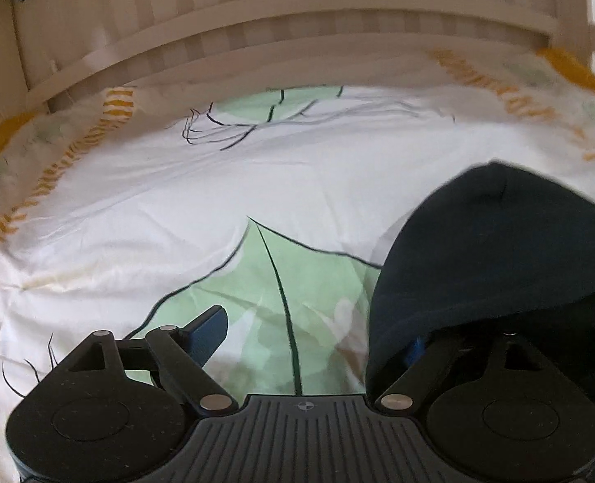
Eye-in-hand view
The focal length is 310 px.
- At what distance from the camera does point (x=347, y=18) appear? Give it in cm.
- ~65.8 centimetres
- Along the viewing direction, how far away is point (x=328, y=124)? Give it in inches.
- ~13.1 inches
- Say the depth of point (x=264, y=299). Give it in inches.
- ~7.3 inches
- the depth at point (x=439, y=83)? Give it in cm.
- ~45.7 centimetres
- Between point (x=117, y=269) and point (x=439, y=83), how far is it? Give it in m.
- ~0.562 metres
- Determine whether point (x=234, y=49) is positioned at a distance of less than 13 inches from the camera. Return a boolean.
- false
